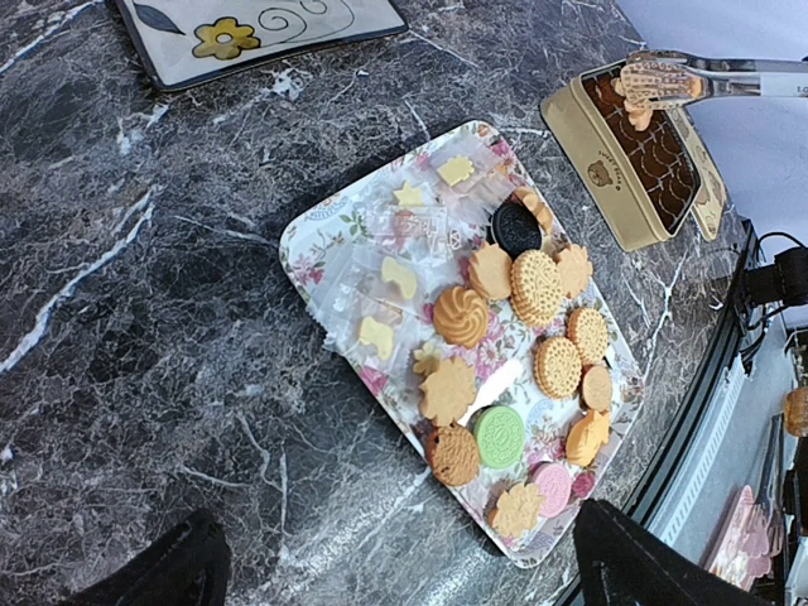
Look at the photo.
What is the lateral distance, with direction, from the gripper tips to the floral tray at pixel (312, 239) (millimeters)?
52 mm to the left.
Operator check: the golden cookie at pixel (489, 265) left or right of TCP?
Right.
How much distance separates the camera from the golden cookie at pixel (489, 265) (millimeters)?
287 mm.
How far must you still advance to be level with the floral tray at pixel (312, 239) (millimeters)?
185 mm.
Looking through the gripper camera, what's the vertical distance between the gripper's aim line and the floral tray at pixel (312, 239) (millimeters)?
20 mm up.
